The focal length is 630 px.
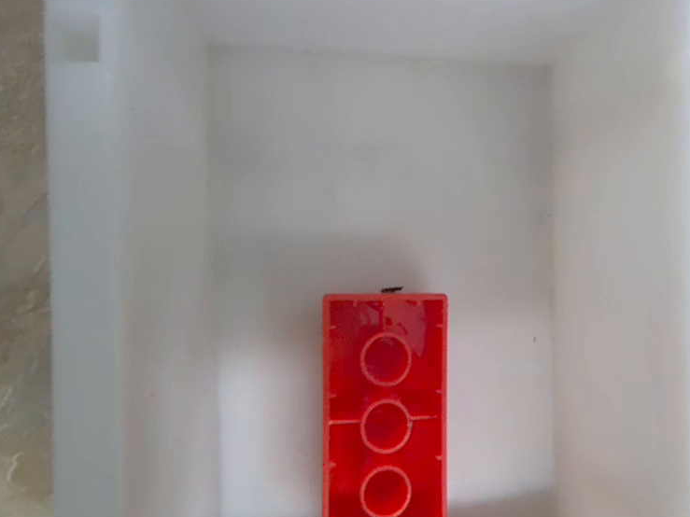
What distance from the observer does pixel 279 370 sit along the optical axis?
0.188m

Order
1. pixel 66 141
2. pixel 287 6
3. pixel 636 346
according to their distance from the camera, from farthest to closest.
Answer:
1. pixel 287 6
2. pixel 636 346
3. pixel 66 141

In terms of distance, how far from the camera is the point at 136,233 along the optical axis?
0.381ft

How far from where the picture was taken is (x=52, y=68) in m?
0.113

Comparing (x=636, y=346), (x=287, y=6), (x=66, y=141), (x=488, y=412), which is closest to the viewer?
(x=66, y=141)

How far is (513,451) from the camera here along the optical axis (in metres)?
0.186

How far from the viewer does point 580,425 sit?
0.545 ft

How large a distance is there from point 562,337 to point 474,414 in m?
0.035

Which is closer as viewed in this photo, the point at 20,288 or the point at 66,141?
the point at 66,141

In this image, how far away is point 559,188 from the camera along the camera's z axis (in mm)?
184

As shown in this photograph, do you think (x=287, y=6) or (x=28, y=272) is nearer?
(x=287, y=6)

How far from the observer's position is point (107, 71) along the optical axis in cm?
11.3

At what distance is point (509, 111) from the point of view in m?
0.190

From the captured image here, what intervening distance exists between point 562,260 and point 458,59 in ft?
0.214

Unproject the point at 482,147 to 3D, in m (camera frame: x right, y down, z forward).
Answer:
(0.042, -0.032, 0.190)

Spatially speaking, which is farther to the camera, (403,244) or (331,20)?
(403,244)

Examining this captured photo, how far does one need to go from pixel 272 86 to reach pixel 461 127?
55mm

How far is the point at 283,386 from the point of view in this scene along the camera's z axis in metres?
0.188

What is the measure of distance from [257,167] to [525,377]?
98 millimetres

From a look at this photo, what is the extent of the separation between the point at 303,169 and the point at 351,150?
0.014 metres

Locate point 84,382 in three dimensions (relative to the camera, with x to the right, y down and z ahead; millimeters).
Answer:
(-39, 18, 111)

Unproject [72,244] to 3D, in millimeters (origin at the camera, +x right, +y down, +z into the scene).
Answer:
(-40, -2, 112)

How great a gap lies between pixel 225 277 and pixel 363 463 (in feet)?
0.203
